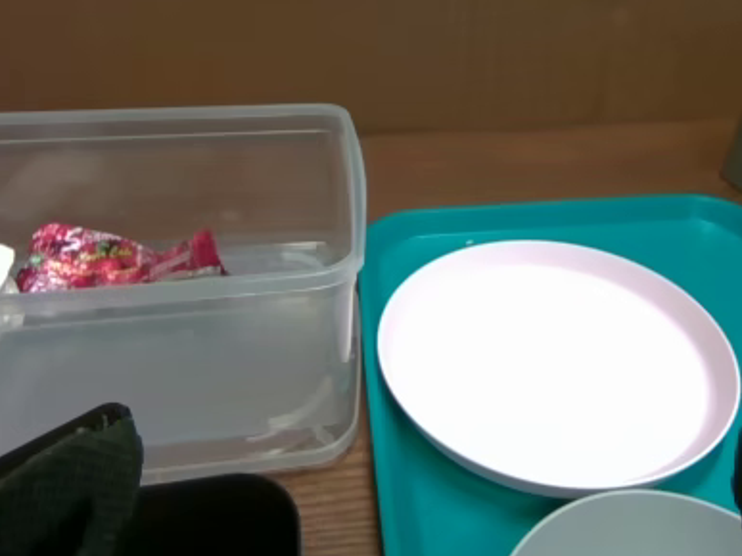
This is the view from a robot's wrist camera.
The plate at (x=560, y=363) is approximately 18.0 cm in width.
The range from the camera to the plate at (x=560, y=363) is 33.8 cm.
